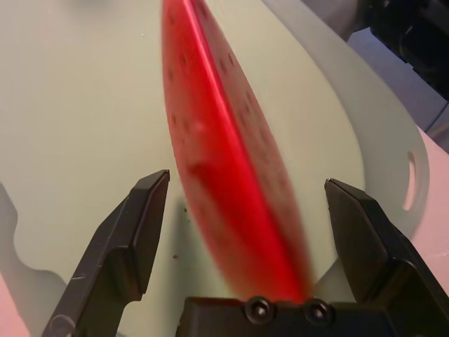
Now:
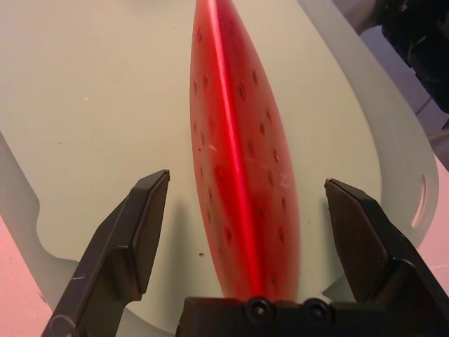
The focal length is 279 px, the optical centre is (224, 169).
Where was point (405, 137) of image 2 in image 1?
[386, 116]
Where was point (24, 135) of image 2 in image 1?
[5, 150]
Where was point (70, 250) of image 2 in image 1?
[46, 260]
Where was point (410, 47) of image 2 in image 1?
[399, 41]
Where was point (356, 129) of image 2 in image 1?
[330, 112]
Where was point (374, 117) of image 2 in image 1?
[350, 99]
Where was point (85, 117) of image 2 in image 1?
[62, 128]
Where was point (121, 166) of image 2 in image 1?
[95, 172]
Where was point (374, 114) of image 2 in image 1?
[350, 96]
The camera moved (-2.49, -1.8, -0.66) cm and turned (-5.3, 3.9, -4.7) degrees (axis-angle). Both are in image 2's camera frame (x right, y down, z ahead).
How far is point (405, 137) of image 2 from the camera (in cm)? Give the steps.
In image 1: (386, 116)
Lens distortion: small
With the camera's turn undone = (386, 116) rotated by (5.3, -3.9, 4.7) degrees = (369, 104)
Shift in x = 369 − 405 = -36 px
Pixels from centre = 369 − 224 = 145 px
Depth = (focal length × move right − pixels from centre × move ahead) / shift = (279 × (-2.49) − 145 × (-0.66)) / (-36) = (-694.71 − (-95.7)) / (-36) = -599.01 / (-36) = 16.6 cm
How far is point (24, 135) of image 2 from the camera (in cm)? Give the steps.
In image 1: (5, 150)
Lens distortion: small
With the camera's turn undone = (5, 150) rotated by (5.3, -3.9, 4.7) degrees = (-27, 102)
Shift in x = -27 − 24 = -51 px
Pixels from centre = -27 − 224 = -251 px
Depth = (focal length × move right − pixels from centre × move ahead) / shift = (279 × (-2.49) − (-251) × (-0.66)) / (-51) = (-694.71 − 165.66) / (-51) = -860.37 / (-51) = 16.9 cm
